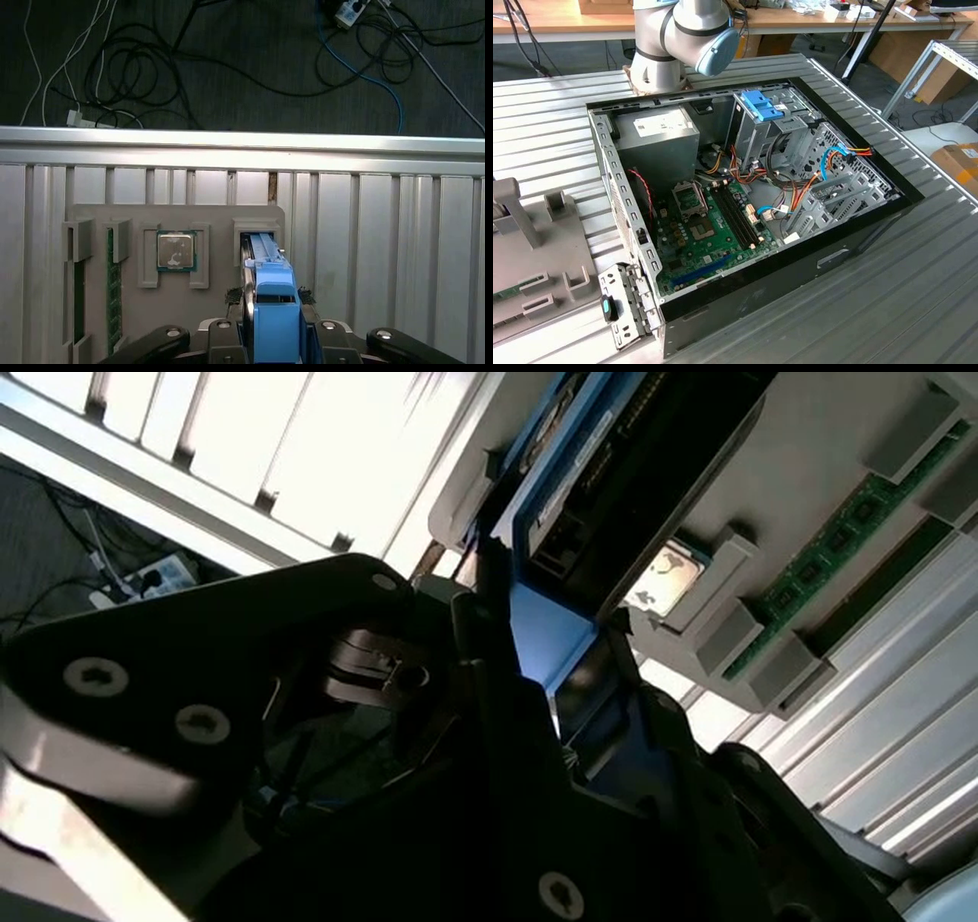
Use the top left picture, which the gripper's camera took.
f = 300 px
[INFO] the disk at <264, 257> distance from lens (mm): 179
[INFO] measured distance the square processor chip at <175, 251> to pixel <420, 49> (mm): 1236
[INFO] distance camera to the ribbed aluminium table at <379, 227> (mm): 290
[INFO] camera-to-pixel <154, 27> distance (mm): 1110
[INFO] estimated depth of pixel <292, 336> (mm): 131
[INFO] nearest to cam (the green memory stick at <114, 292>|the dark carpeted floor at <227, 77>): green memory stick
